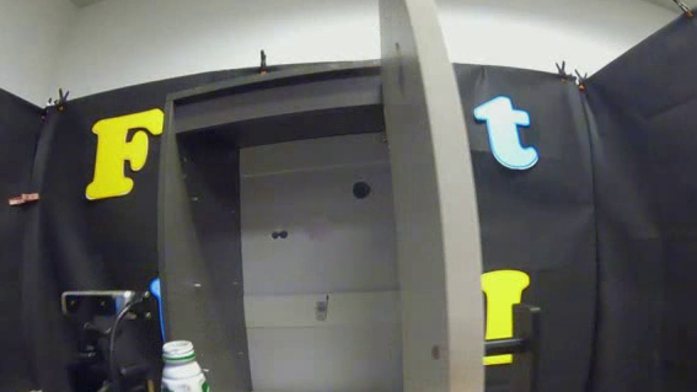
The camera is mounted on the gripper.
- dist point (x=568, y=284) to point (x=207, y=64)? Answer in meters.
= 1.471
- Estimate depth: the cabinet seen at (x=314, y=240). Answer in meters.
= 0.883
- how far is point (x=381, y=240) from the cabinet seen at (x=314, y=240) in real life
Answer in meters.
= 0.153
- Say whether point (x=488, y=208) sits closer to the lens than point (x=207, y=64) does. Reply YES or NO.
= YES
- Which is closer to where the photo was taken from, point (x=620, y=268) or point (x=58, y=12)?
= point (x=620, y=268)
- Between point (x=604, y=248) and point (x=381, y=240), which is at greater depth?
= point (x=604, y=248)
- From the camera's point of view, is point (x=568, y=284) more than 2 m away? Reply YES or NO.
= NO
